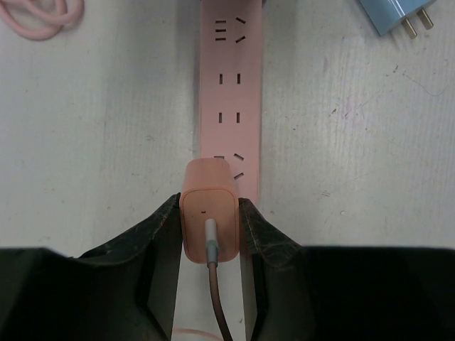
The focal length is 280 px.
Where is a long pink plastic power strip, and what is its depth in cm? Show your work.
Location: (231, 28)
Endpoints: (200, 100), (260, 100)
Span in pixels = 260 - 200 = 60 px
True span: about 4.3 cm
Distance from the camera = focal length * true span / span in pixels = 280 * 4.3 / 60 = 20.1 cm
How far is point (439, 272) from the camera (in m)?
0.032
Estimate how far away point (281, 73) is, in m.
0.224
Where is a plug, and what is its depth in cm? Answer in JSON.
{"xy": [386, 13], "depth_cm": 19.8}
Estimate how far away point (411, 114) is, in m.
0.216
